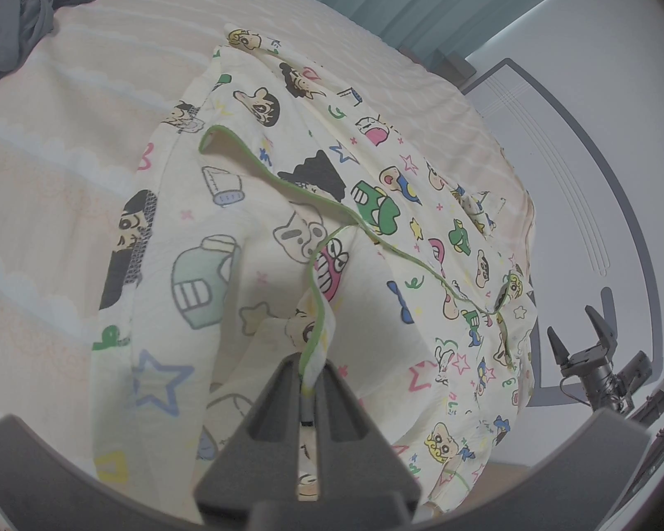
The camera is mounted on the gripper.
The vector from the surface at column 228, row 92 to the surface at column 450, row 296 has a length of 28.6 cm.
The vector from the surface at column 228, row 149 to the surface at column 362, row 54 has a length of 54.1 cm.
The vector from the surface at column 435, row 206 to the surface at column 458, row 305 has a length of 11.8 cm.
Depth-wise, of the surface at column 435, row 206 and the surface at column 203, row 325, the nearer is the surface at column 203, row 325.
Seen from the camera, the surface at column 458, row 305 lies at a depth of 22.9 cm.
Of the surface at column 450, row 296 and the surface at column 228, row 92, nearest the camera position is the surface at column 228, row 92.
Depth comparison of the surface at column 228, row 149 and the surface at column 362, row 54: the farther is the surface at column 362, row 54.
